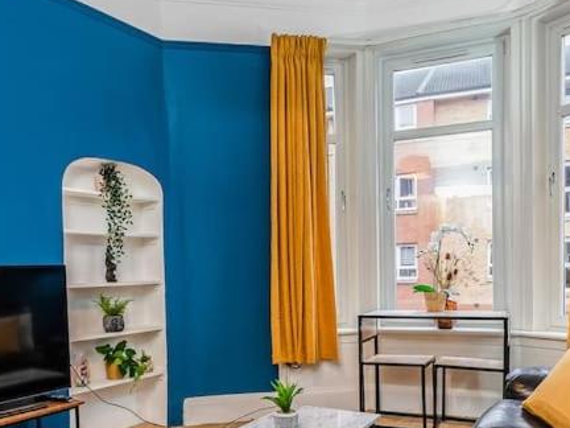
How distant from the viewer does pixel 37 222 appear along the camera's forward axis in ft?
10.6

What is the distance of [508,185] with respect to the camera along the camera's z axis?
4.18 meters

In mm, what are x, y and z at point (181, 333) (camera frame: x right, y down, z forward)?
(-772, 885, 4051)

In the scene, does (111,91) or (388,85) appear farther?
(388,85)

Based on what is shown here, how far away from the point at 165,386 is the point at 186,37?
8.36 feet

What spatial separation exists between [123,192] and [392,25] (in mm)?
2364

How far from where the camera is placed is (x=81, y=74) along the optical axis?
3.57 metres

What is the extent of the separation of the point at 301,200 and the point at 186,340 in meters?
1.33

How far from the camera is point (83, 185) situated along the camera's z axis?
364 cm

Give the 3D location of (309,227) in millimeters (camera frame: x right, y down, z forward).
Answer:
(160, 117, 4177)

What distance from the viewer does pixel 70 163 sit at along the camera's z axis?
3.45m

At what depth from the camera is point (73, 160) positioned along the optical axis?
3.47 meters

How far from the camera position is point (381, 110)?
15.0 ft

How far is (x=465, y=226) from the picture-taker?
4.33 m

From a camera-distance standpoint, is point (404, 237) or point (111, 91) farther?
point (404, 237)

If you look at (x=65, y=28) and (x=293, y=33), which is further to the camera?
(x=293, y=33)

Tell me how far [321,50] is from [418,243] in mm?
1611

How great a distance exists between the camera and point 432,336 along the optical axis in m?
4.19

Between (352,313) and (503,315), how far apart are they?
1.09 m

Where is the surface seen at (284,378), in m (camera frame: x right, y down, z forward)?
(-0.02, 1.24, 4.18)

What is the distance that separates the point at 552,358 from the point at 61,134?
3.44 m
